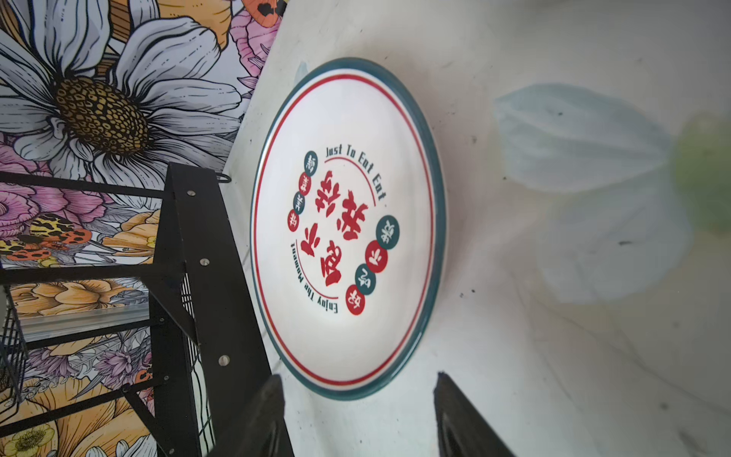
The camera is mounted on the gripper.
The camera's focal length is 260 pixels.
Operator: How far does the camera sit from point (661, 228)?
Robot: 7.9 cm
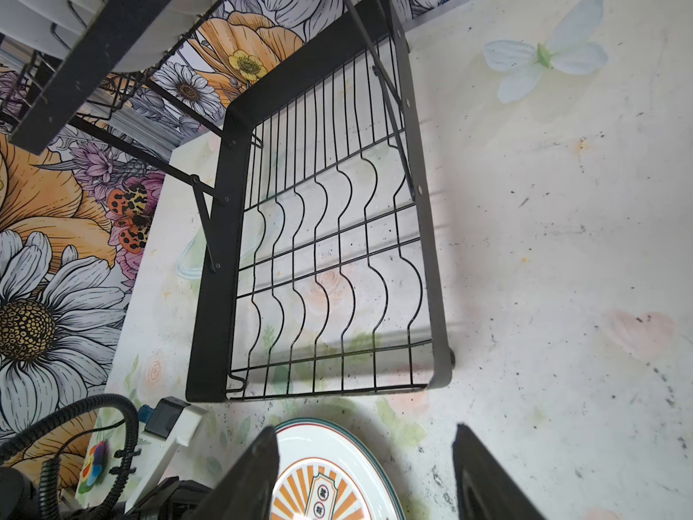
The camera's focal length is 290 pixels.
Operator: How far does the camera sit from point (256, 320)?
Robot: 38.8 cm
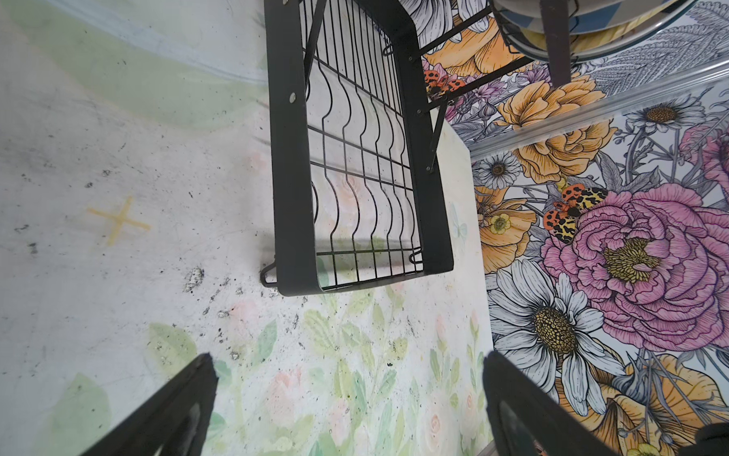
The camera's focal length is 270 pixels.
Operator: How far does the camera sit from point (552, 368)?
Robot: 71.3 cm
